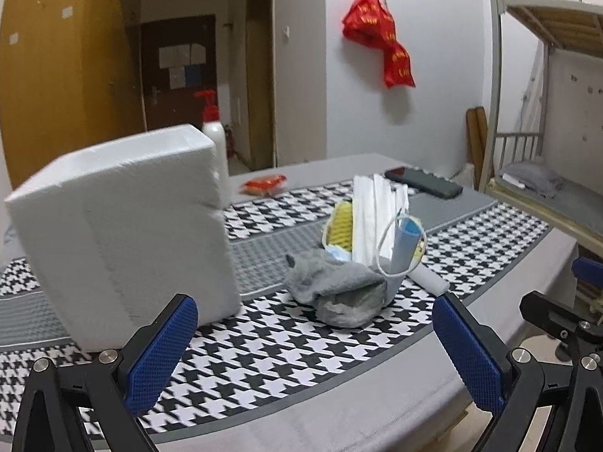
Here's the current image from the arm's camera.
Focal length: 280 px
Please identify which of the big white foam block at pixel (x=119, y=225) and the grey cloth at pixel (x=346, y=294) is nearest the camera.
The big white foam block, by the look of it.
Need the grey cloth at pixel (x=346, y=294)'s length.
Estimated 0.093 m.
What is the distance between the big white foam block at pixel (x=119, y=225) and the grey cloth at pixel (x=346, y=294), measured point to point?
I get 0.194 m.
